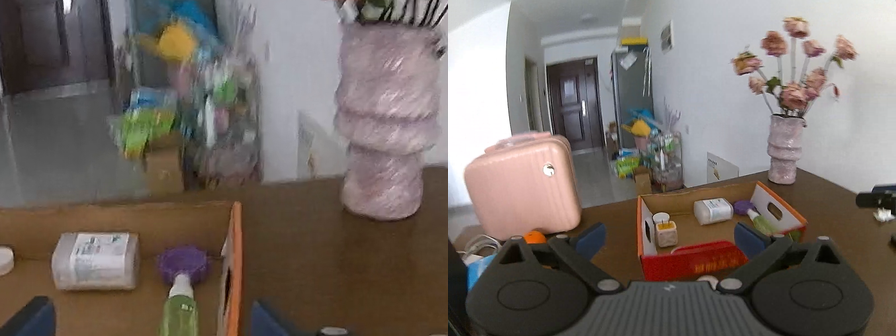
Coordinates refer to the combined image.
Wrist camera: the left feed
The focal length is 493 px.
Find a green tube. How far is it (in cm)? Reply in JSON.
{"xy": [179, 319], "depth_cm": 42.2}
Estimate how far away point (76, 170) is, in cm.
296.5
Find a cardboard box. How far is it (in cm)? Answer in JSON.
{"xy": [235, 283], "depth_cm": 38.2}
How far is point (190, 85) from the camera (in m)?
2.451
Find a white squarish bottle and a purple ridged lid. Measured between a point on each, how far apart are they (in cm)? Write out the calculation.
White squarish bottle: pixel (94, 260), depth ~ 48.8 cm
Purple ridged lid: pixel (183, 263), depth ~ 50.1 cm
Difference across the image ~ 9.0 cm
Depth difference = 50.1 - 48.8 = 1.3 cm
Straight-line distance = sqrt(difference across the image**2 + depth difference**2) = sqrt(9.0**2 + 1.3**2) = 9.1 cm
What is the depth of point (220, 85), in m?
2.025
